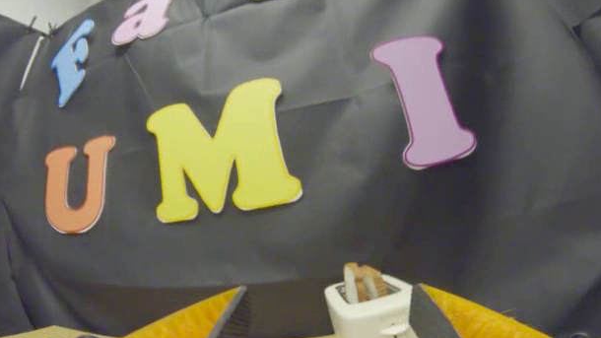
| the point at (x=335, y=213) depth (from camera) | 599mm |
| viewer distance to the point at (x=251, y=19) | 760mm |
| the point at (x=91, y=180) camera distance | 771mm |
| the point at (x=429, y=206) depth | 572mm |
